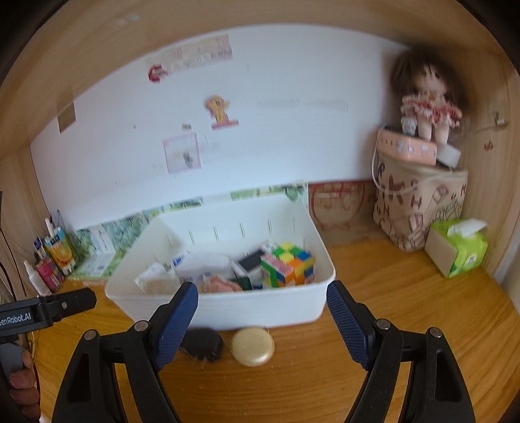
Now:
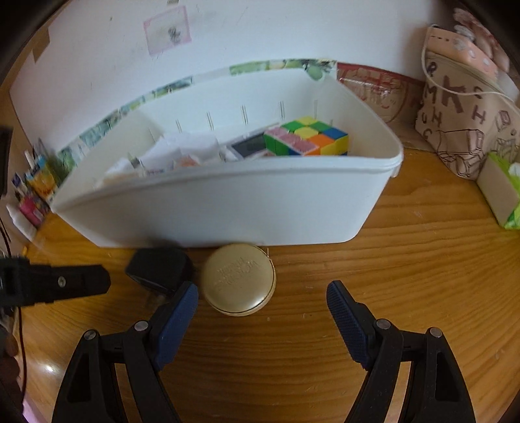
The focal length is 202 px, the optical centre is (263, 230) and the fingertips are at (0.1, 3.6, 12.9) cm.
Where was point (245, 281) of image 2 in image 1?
[256, 348]
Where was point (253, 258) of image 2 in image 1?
[260, 335]
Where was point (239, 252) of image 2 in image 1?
[251, 332]
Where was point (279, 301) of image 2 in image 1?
[276, 356]
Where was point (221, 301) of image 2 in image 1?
[243, 359]
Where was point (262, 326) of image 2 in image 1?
[268, 370]
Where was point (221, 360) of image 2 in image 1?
[245, 391]
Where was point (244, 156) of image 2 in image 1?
[247, 270]
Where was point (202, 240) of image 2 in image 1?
[227, 326]
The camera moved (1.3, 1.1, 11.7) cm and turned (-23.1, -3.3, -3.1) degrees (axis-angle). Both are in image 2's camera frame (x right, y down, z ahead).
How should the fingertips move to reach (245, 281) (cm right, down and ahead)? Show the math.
In image 1: (256, 348)
Lens distortion: too large to triangulate
Depth ≈ 12.9 cm
Right of the camera ≈ -1.2 cm
Down from the camera ≈ 3.4 cm
From the fingertips = (right, down, depth) - fingertips = (-1.2, 3.4, 12.9) - (0.1, 3.6, 12.9) = (-1.3, -0.2, 0.0) cm
Between the fingers? yes
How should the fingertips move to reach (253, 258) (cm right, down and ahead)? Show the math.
In image 1: (260, 335)
Lens distortion: too large to triangulate
Depth ≈ 13.8 cm
Right of the camera = (x - centre x) * depth / focal length = (253 - 263) * 13.8 / 202 = -0.7 cm
Down from the camera = (y - centre y) * depth / focal length = (258 - 230) * 13.8 / 202 = 1.9 cm
From the fingertips = (right, down, depth) - fingertips = (-0.7, 1.9, 13.8) - (0.1, 3.6, 12.9) = (-0.8, -1.7, 0.9) cm
Between the fingers? maybe
